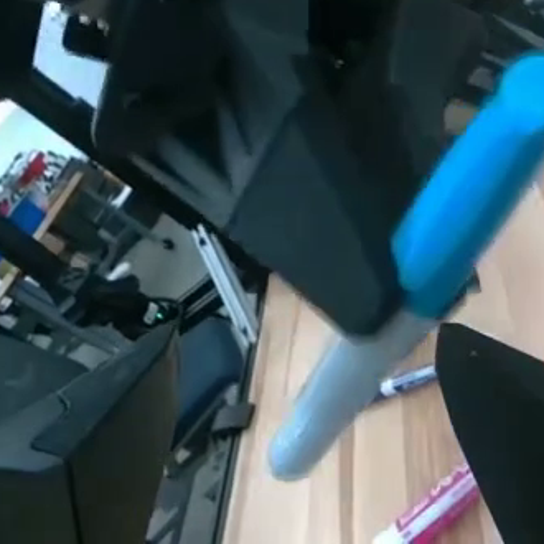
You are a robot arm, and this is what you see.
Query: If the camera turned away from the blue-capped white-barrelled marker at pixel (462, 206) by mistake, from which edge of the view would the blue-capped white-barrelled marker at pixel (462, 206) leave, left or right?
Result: right
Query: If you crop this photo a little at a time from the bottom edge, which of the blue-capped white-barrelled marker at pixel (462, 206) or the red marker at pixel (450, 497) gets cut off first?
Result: the red marker
